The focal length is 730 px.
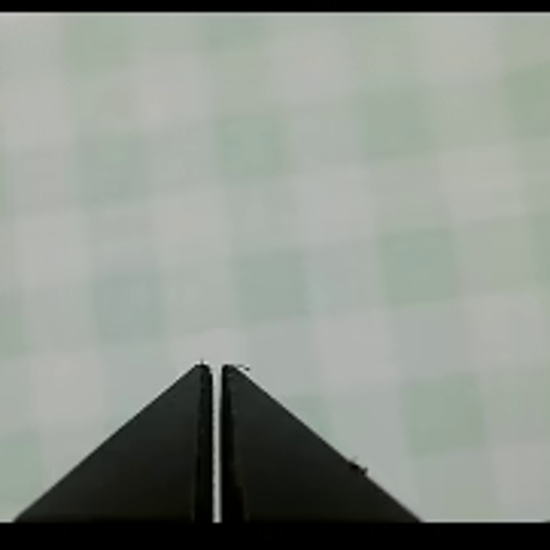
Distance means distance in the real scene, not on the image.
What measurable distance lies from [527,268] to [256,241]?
14.3 centimetres

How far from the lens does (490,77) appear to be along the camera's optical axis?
1.326 feet

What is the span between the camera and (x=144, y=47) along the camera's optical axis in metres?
0.413

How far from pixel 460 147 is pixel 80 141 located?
0.210m

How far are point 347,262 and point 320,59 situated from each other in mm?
115

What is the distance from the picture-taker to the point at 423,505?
383 mm

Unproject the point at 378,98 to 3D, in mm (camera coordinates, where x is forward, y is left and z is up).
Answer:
(405, -56, 97)

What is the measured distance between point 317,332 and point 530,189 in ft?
0.446

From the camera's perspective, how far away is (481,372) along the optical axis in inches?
15.32

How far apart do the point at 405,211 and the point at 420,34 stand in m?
0.098

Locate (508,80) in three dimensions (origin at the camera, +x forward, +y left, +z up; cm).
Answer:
(40.4, -12.6, 10.5)

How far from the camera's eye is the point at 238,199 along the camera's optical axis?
40.3cm

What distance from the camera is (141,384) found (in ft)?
1.296

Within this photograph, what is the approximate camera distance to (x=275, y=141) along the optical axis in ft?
1.329

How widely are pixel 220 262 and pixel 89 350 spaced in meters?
0.087

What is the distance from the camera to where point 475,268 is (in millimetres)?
395

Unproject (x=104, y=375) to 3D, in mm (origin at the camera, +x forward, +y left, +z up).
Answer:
(396, 93, -55)

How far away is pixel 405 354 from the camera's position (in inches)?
15.42
